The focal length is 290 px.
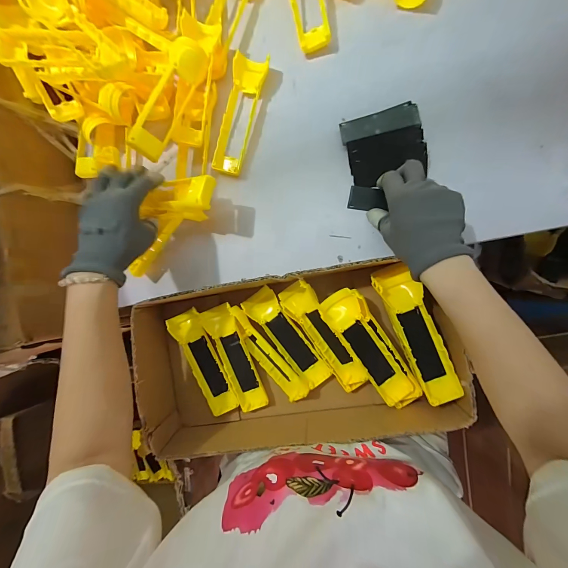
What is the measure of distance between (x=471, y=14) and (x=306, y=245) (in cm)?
36.3

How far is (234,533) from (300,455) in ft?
0.31

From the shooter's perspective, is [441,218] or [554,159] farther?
[554,159]

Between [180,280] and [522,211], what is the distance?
476 millimetres

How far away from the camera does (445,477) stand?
401 mm

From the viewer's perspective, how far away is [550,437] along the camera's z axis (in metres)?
0.25

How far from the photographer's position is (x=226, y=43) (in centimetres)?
40.1

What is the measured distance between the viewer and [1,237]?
0.36 m

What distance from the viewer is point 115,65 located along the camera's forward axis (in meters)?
0.34

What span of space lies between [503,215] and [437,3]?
0.29 meters

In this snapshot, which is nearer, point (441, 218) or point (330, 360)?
point (441, 218)

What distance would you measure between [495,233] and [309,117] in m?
0.29

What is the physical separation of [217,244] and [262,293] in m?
0.10

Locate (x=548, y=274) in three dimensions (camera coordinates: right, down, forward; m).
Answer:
(0.479, -0.017, 0.515)

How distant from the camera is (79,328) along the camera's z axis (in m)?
0.29

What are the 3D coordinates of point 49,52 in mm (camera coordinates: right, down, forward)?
(-313, -309, 380)

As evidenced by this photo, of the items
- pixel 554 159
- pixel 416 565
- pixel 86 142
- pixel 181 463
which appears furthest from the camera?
pixel 181 463

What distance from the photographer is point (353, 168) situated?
1.266 feet

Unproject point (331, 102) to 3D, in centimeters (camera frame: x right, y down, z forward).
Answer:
(6.7, -25.3, 39.7)

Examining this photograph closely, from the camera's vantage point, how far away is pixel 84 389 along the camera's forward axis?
0.29 meters

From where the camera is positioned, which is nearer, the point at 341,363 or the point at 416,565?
the point at 416,565

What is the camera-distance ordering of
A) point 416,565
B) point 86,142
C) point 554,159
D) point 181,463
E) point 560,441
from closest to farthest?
1. point 416,565
2. point 560,441
3. point 554,159
4. point 86,142
5. point 181,463

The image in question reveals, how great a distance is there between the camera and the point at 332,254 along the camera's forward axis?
1.303 ft
